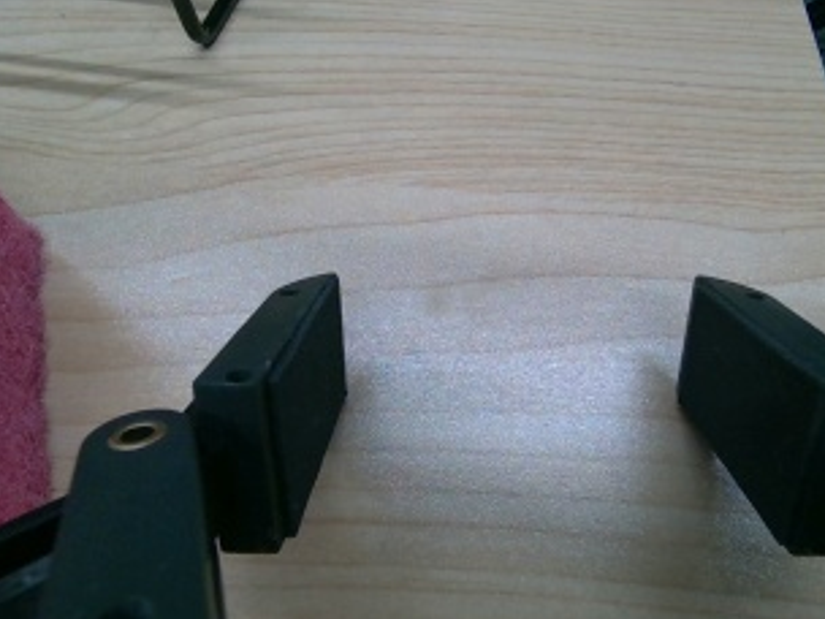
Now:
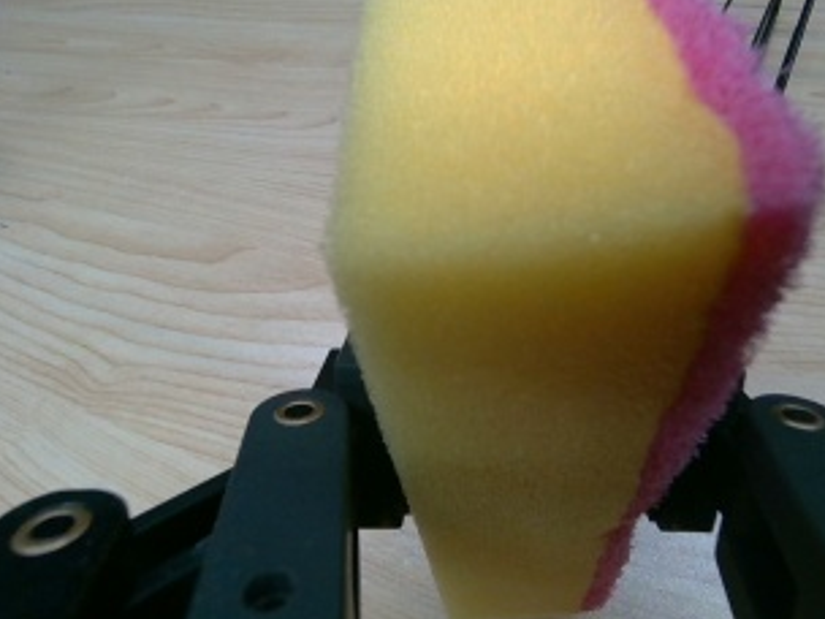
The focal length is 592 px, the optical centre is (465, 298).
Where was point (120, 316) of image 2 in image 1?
out of view
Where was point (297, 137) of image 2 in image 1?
out of view
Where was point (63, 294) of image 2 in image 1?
out of view
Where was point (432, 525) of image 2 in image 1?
on the gripper
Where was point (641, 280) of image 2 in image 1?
moved
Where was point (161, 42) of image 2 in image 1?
out of view
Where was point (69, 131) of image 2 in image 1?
out of view
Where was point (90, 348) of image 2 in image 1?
out of view
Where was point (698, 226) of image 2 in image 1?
moved
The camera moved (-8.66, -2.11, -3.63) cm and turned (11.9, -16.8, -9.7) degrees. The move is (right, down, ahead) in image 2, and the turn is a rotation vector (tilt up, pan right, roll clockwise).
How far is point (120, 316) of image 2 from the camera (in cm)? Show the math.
Match in image 1: out of view, so can't triangulate
Depth by eye ≈ 22.9 cm
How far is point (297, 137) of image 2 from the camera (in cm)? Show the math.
Match in image 1: out of view, so can't triangulate
Depth by eye ≈ 30.1 cm
